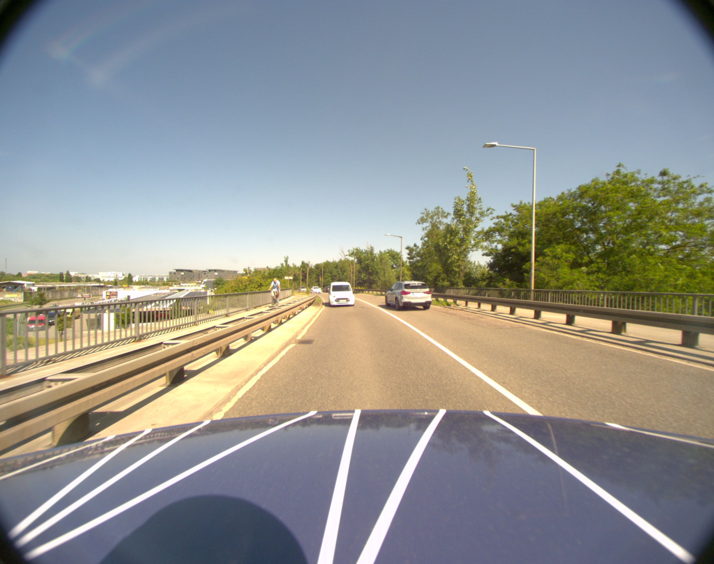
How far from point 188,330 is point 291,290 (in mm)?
22431

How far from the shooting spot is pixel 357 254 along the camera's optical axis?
4076 cm

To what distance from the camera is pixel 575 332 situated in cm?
727

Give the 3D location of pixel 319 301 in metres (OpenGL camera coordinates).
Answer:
(-3.43, -1.51, -22.32)

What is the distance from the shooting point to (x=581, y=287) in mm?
11020

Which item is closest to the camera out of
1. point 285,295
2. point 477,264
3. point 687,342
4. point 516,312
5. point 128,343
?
point 687,342

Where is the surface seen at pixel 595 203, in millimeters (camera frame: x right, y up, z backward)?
(12660, 4318, -13376)

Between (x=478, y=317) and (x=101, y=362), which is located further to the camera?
(x=478, y=317)

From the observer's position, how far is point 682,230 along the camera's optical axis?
477 inches

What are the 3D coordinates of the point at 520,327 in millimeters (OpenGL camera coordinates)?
(5527, -1452, -8567)

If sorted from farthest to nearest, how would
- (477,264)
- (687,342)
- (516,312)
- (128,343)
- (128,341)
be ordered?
(477,264)
(516,312)
(128,341)
(128,343)
(687,342)

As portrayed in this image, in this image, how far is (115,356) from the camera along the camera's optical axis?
17.6 feet

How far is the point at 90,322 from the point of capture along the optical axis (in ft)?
16.5

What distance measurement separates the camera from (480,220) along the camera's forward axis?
21.2 metres

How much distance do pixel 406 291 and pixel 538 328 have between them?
5816 millimetres

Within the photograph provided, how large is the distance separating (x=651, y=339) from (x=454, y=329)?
4.64 metres

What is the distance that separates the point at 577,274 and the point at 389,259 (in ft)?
175

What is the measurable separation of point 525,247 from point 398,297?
31.5ft

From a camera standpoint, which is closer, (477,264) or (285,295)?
(285,295)

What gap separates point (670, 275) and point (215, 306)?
65.7 ft

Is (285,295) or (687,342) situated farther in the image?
(285,295)

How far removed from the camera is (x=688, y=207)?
1462 centimetres

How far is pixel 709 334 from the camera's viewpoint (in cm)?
451
